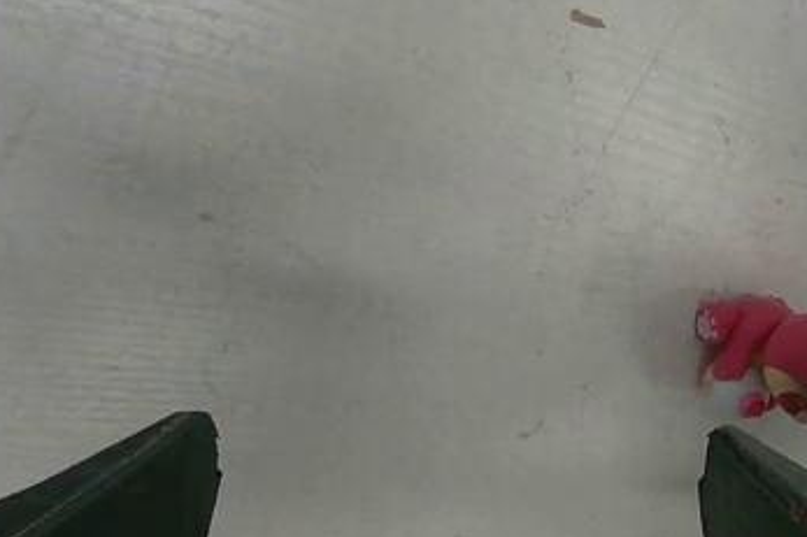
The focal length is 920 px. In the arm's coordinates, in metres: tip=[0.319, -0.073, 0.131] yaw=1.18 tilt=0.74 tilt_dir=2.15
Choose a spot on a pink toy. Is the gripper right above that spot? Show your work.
Pink toy: at (791, 361)
Going straight down, the gripper lands at: (275, 282)
Gap right in the image ≈ 0.153 m
Gap up in the image ≈ -0.033 m
Image right, in the arm's axes = (cos(yaw), sin(yaw)) = (cos(1.18), sin(1.18)) = (0.381, 0.925)
Image up, in the arm's axes = (-sin(yaw), cos(yaw)) = (-0.925, 0.381)
Move = gap right × image right + gap up × image up = 0.153 × (0.381, 0.925) + (-0.033) × (-0.925, 0.381) = (0.089, 0.129) m
Target = tip + move = (0.319, -0.073) + (0.089, 0.129) = (0.408, 0.056) m
Distance to move = √(0.089² + 0.129²) = 0.157 m
Lined up (within 0.02 m)? 0.157 ≥ 0.02, so no
